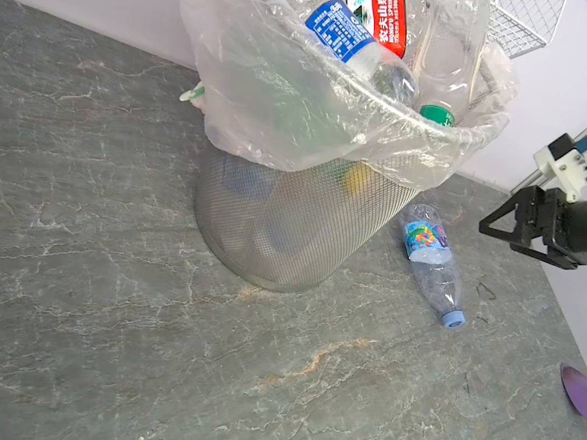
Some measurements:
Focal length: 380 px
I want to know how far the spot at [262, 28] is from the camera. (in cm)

25.2 cm

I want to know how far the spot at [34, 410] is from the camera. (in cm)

31.4 cm

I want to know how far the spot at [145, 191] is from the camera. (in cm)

47.6 cm

